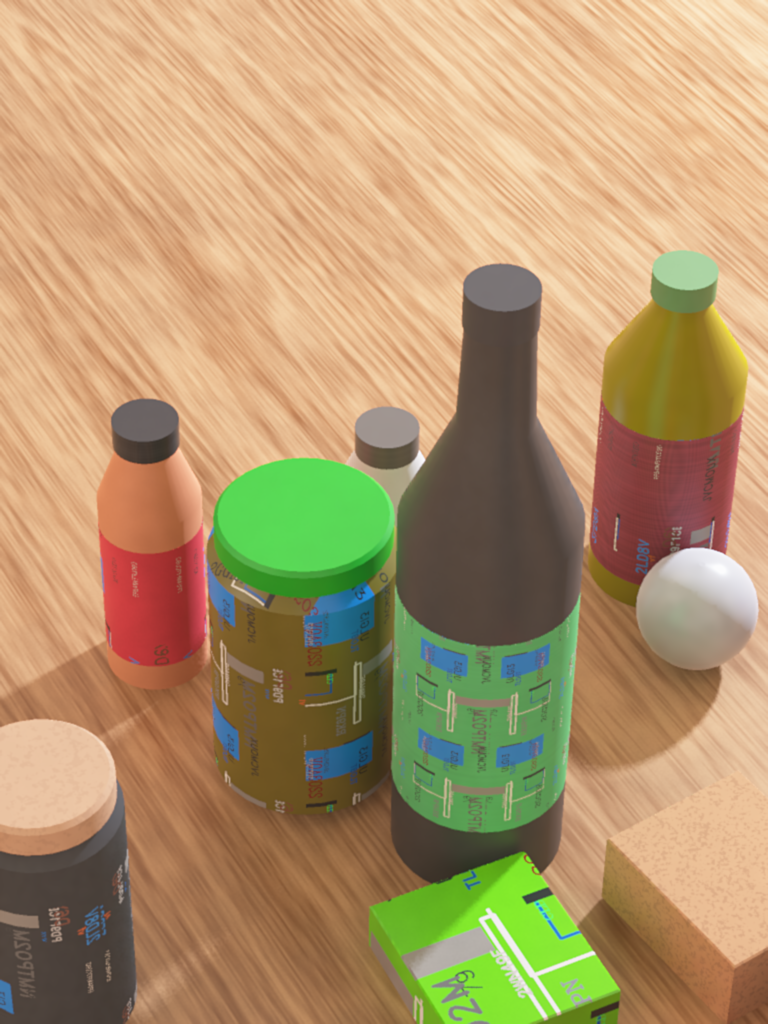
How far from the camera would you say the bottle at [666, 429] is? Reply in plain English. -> I'd estimate 1.32 meters.
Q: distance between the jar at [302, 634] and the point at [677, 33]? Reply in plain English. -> ~0.70 meters
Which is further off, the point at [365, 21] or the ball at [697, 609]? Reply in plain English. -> The point at [365, 21] is deeper.
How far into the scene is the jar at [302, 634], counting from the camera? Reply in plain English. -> The depth is 1.21 meters.
